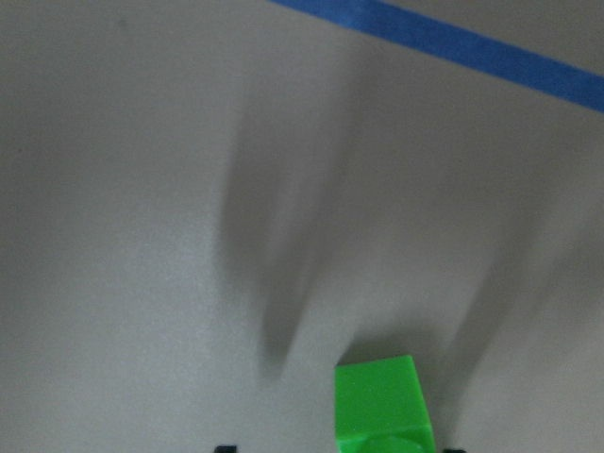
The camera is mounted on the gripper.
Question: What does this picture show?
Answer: A bright green block sits on a plain grey surface with a blue stripe running across the top and soft shadows in between.

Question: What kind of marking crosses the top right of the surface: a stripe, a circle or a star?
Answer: Stripe

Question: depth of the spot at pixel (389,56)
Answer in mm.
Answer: 142 mm

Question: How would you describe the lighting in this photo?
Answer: It is fairly dim, with soft, blurry shadows on the surface.

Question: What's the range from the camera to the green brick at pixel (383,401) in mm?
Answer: 155 mm

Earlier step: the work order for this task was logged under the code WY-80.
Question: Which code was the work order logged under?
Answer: WY-80

